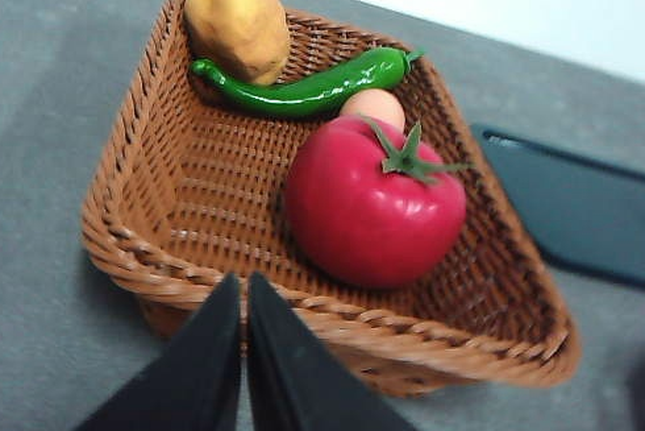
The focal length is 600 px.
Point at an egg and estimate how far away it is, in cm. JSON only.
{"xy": [375, 103], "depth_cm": 38.1}
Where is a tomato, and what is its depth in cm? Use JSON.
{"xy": [375, 228], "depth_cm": 25.9}
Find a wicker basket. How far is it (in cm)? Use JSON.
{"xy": [183, 202], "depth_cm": 31.1}
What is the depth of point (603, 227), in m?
0.440
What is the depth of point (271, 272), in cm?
29.0
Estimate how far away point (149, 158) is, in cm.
27.6
